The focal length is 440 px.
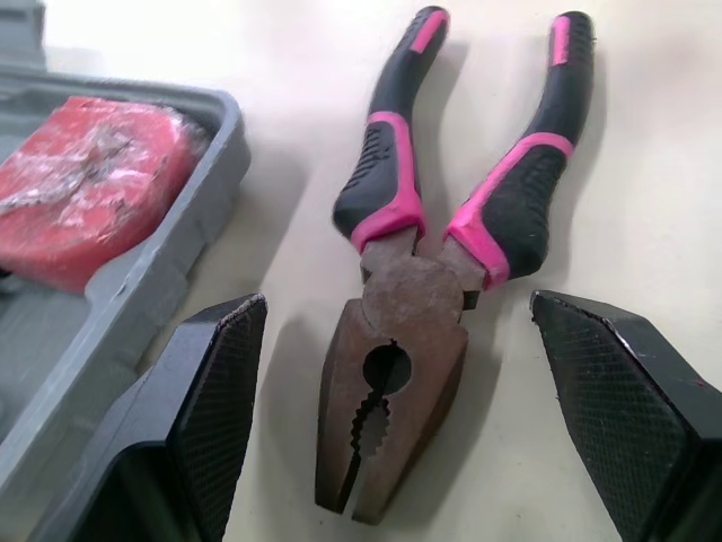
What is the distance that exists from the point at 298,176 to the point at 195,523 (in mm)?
94

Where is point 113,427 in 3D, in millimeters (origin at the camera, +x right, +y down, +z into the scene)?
(-33, 21, 58)

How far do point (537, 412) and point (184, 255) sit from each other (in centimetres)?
9.0

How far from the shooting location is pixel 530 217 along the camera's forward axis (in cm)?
10.0

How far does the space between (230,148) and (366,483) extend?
0.089 m

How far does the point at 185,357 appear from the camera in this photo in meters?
0.068

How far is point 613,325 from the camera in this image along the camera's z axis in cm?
7.3

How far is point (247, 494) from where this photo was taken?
0.089 m

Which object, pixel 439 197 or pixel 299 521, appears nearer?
pixel 299 521

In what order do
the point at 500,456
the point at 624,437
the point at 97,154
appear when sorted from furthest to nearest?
the point at 97,154, the point at 500,456, the point at 624,437

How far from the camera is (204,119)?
4.88 inches

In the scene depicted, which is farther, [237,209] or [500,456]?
[237,209]

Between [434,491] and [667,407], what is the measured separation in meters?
0.047

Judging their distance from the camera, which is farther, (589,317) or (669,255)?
(669,255)

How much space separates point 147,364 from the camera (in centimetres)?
10.6

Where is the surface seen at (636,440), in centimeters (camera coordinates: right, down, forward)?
(4.1, 2.5, 6.5)

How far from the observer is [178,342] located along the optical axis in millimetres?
72

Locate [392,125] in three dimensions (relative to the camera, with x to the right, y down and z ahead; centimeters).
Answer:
(0.8, -3.9, 11.9)

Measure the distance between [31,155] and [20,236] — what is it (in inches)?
1.19

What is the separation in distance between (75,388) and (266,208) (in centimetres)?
6.5

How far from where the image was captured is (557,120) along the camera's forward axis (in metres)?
0.116

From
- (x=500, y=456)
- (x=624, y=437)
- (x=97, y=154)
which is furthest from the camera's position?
(x=97, y=154)

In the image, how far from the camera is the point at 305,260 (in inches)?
4.61
